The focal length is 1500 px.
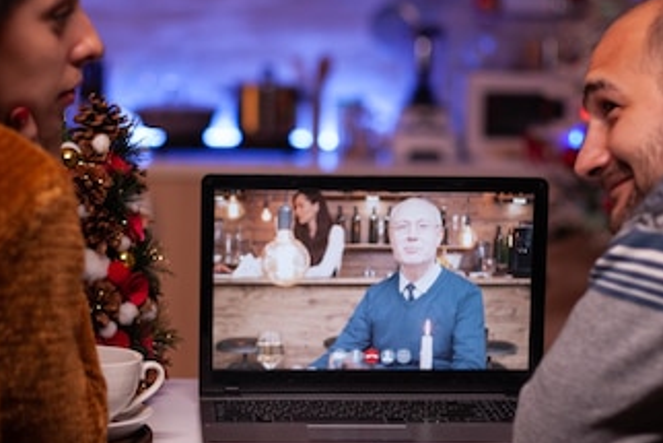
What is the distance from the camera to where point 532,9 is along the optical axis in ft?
19.1

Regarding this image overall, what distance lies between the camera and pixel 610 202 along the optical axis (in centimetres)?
147

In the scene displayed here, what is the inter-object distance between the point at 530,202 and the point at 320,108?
13.8ft

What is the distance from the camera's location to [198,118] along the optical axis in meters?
5.45

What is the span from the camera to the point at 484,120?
5.73m

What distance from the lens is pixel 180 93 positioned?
5967 millimetres

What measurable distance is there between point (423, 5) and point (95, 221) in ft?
14.7

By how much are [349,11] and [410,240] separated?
172 inches

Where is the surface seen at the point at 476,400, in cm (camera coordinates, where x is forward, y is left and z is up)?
(167, -16, -20)

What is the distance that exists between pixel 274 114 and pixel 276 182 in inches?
161

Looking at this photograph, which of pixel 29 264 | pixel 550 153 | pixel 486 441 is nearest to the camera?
pixel 29 264

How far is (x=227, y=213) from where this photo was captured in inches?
66.5

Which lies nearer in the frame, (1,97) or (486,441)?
(1,97)

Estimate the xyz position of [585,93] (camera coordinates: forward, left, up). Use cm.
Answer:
(147, -25, 13)

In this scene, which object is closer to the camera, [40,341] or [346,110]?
[40,341]

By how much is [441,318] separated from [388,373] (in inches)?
3.4

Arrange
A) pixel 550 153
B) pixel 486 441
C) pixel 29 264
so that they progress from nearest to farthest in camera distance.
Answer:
pixel 29 264 < pixel 486 441 < pixel 550 153

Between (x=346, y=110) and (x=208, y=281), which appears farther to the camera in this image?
(x=346, y=110)

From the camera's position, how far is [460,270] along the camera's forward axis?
170cm

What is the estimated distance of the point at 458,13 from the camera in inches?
235

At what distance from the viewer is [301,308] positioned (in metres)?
1.69

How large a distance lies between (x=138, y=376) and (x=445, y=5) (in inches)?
183

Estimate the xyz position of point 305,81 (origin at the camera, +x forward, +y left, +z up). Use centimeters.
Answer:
(594, 10, 55)
